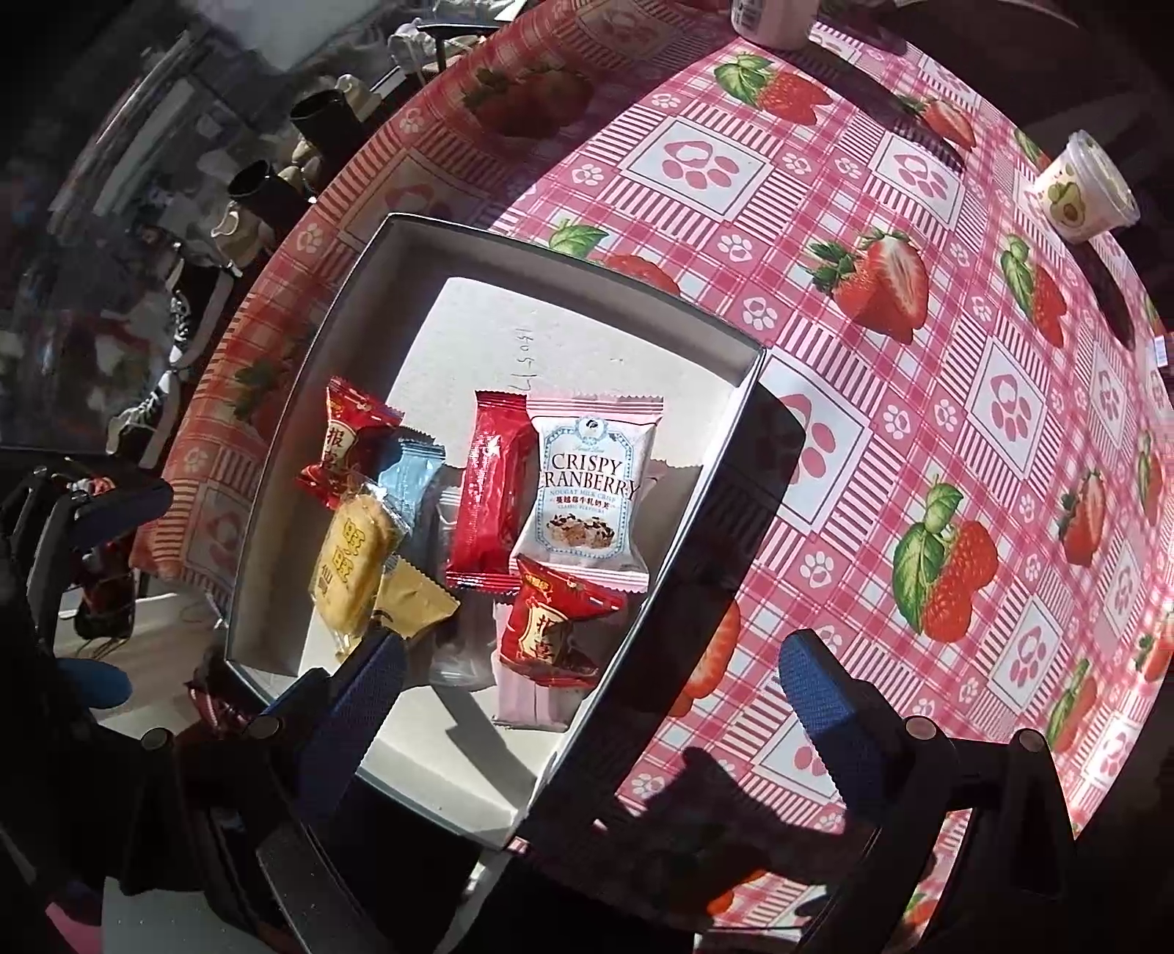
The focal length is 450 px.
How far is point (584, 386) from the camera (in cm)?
23.7
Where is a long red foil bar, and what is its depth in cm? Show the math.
Position in the image: (490, 492)
Edges: (479, 591), (513, 393)
Apparent size = sqrt((513 - 479)**2 + (591 - 393)**2) = 201 px
Actual size ~ 10.2 cm
Depth = focal length * actual size / apparent size = 450 * 10.2 / 201 = 22.8 cm
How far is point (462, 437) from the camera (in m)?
0.241
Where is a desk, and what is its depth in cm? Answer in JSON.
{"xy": [918, 382], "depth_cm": 22.5}
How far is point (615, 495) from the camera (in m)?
0.194
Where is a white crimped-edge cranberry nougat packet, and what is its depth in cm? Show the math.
Position in the image: (591, 496)
Edges: (578, 576), (595, 395)
Apparent size = sqrt((595 - 578)**2 + (576 - 395)**2) = 182 px
Actual size ~ 8.2 cm
Depth = focal length * actual size / apparent size = 450 * 8.2 / 182 = 20.3 cm
